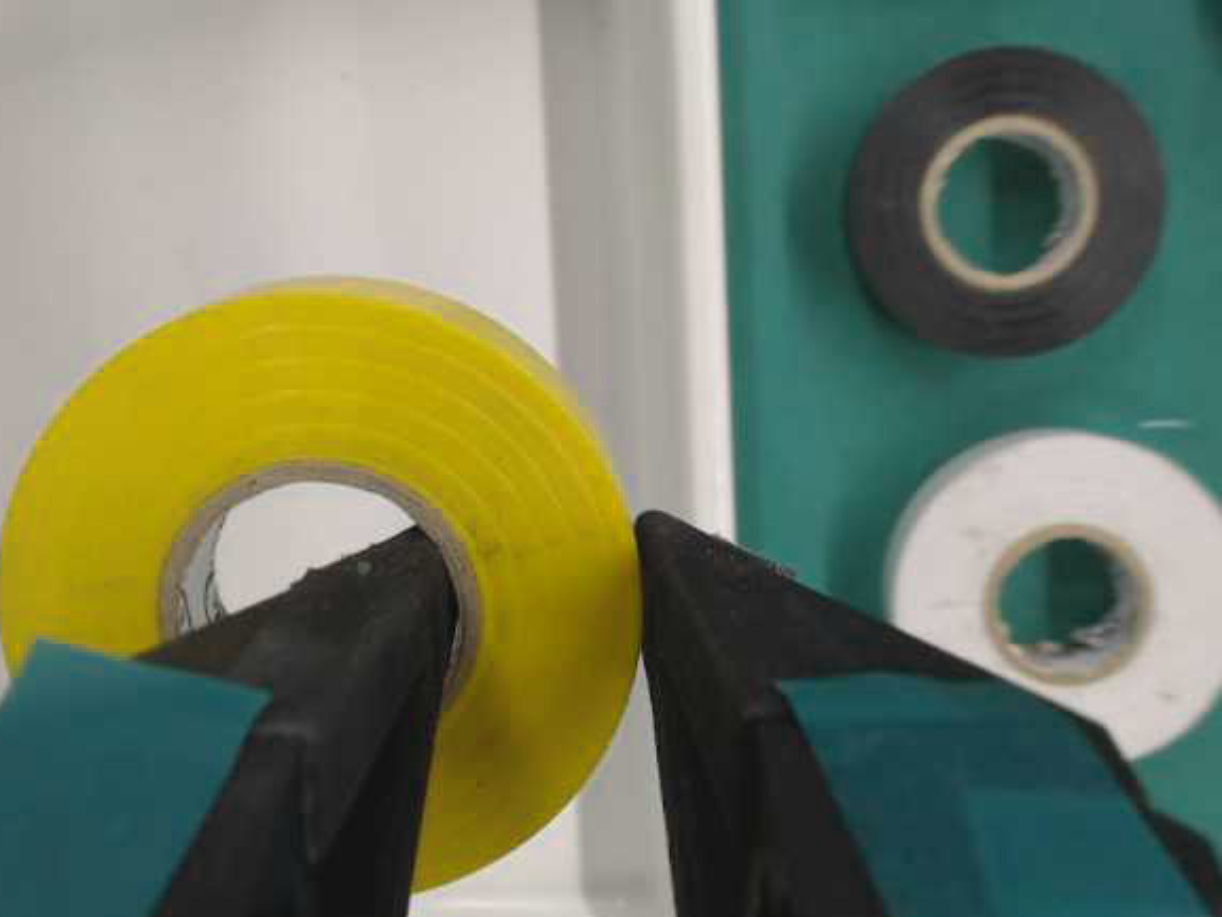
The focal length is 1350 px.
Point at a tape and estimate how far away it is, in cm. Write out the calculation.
Location: (1036, 100)
Endpoints: (850, 202), (1163, 202)
Span in pixels = 1163 - 850 = 313 px
Real span: about 6.7 cm
Distance from the camera = focal length * real span / span in pixels = 1350 * 6.7 / 313 = 28.9 cm
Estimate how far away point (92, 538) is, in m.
0.15
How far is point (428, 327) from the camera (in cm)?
14.0
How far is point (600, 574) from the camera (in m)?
0.15
